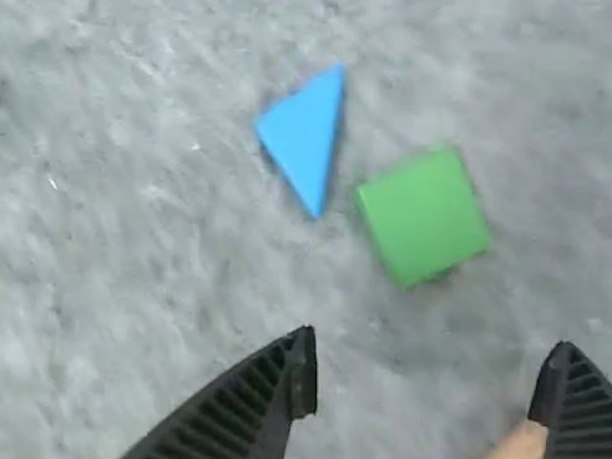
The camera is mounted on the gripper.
**If the green square were pushed sideways until it fit snugly against the light blue triangle, which way would it travel in the photo, right or left?**
left

**Which is horizontally closer to the image's right edge, the light blue triangle or the green square?**
the green square

